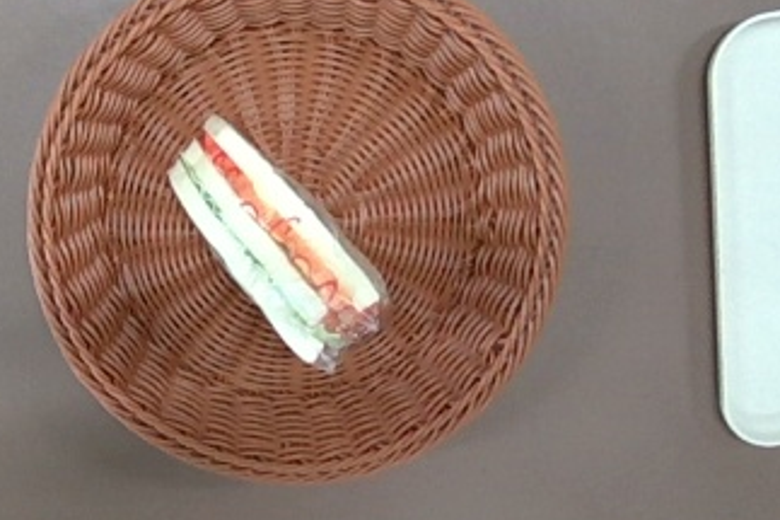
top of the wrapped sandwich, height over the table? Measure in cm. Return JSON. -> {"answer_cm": 12.9}
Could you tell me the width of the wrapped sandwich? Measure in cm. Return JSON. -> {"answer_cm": 5.6}
